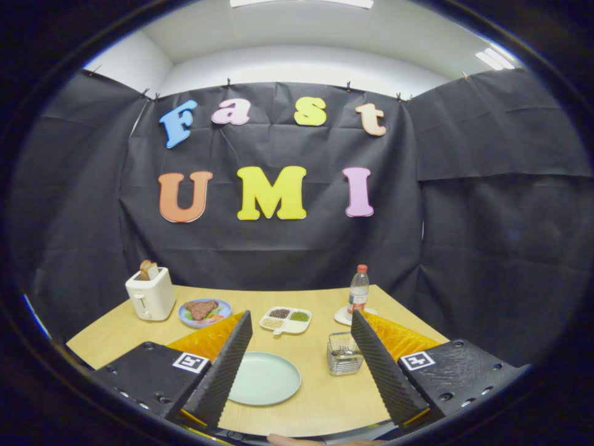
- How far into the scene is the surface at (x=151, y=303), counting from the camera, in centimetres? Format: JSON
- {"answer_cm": 44.8}
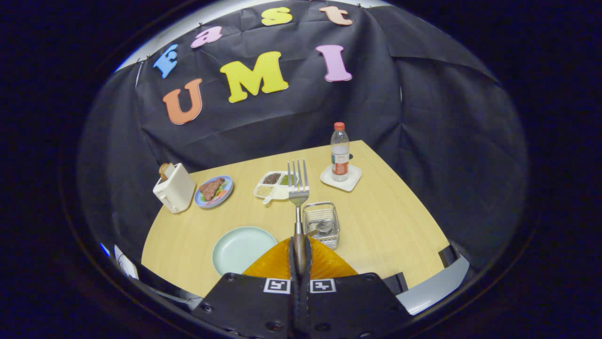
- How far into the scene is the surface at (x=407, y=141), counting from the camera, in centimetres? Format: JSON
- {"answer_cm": 81.9}
